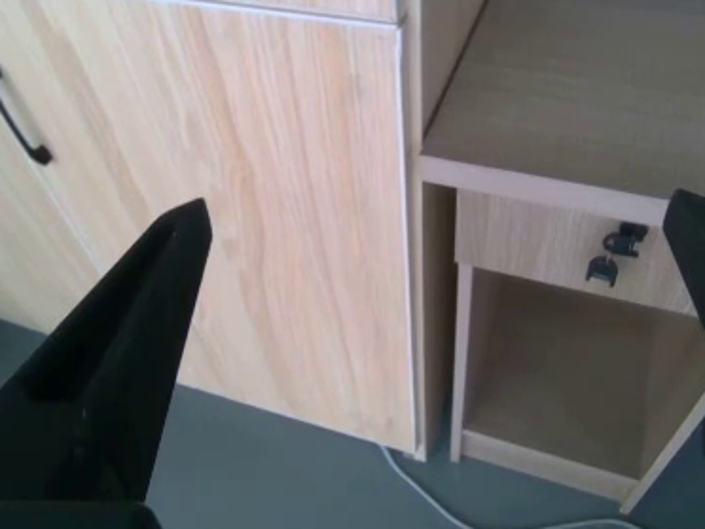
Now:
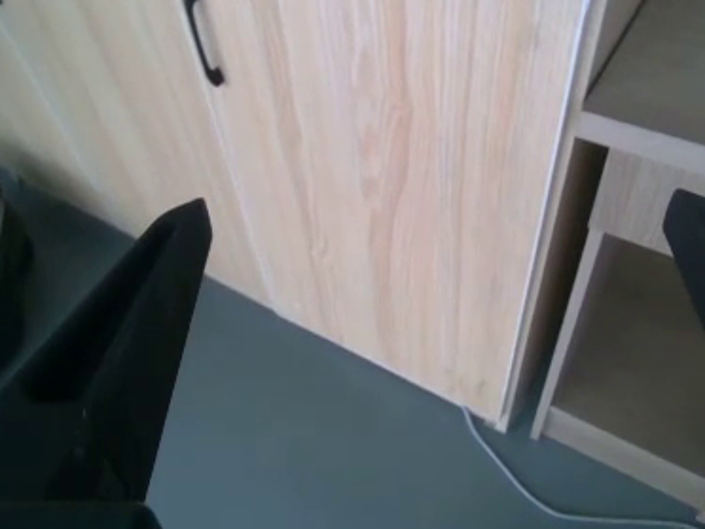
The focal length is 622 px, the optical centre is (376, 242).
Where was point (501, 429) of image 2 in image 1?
[420, 458]
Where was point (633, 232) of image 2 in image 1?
[498, 263]
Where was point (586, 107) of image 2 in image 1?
[425, 150]
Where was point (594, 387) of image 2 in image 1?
[501, 408]
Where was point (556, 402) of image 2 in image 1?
[467, 426]
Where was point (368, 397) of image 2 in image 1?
[282, 449]
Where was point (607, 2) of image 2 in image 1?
[422, 44]
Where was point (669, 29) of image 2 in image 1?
[502, 53]
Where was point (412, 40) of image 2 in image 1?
[234, 101]
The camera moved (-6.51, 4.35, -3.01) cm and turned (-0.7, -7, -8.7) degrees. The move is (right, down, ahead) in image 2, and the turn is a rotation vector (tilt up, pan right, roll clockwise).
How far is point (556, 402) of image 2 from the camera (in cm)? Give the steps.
Match in image 1: (467, 426)
Lens distortion: small
Without the rotation = (467, 426) rotated by (0.7, 7, 8.7) degrees = (516, 440)
Disparity in x = 516 - 556 = -40 px
Pixels from centre = 516 - 376 = 140 px
Depth = (focal length · move right - pixels from centre · move ahead) / disparity = (622 · (-6.51) - 140 · (-3.01)) / (-40) = (-4049.22 - (-421.4)) / (-40) = -3627.82 / (-40) = 90.7 cm
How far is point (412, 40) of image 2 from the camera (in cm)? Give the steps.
Match in image 1: (234, 101)
Lens distortion: small
Without the rotation = (234, 101) rotated by (0.7, 7, 8.7) degrees = (335, 82)
Disparity in x = 335 - 412 = -77 px
Pixels from centre = 335 - 376 = -41 px
Depth = (focal length · move right - pixels from centre · move ahead) / disparity = (622 · (-6.51) - (-41) · (-3.01)) / (-77) = (-4049.22 - 123.41) / (-77) = -4172.63 / (-77) = 54.2 cm
